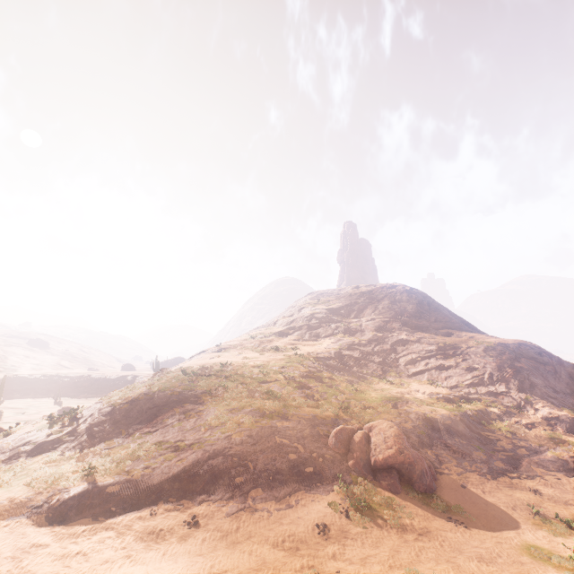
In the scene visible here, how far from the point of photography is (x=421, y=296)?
171 ft

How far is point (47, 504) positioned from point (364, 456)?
15.3 meters

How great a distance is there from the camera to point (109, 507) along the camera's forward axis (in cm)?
1287

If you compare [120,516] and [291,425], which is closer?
[120,516]

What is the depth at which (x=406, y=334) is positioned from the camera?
4034 centimetres

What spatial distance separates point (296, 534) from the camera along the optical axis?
459 inches

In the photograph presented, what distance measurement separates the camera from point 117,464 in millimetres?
14992

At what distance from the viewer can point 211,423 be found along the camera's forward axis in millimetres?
17906

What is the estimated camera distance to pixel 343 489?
14172mm

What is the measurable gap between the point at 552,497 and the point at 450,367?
16720 millimetres

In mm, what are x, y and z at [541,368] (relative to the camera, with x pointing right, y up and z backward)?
(28682, -9156, -32375)

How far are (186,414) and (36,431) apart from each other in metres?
9.34

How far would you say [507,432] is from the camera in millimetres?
21203

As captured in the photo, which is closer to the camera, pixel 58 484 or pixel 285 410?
pixel 58 484

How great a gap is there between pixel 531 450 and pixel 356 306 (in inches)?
1289

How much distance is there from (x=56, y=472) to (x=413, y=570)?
54.6 ft

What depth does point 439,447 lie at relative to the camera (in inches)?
727

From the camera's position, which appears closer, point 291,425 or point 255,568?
point 255,568

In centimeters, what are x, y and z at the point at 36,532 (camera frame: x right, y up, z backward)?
(-1008, -986, -1154)

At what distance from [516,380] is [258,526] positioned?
29283 millimetres

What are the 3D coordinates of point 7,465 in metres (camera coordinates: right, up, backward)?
(-15.25, -9.77, -15.66)

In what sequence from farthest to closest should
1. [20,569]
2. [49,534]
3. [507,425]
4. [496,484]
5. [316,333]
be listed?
[316,333]
[507,425]
[496,484]
[49,534]
[20,569]

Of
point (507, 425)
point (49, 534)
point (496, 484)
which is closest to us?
point (49, 534)
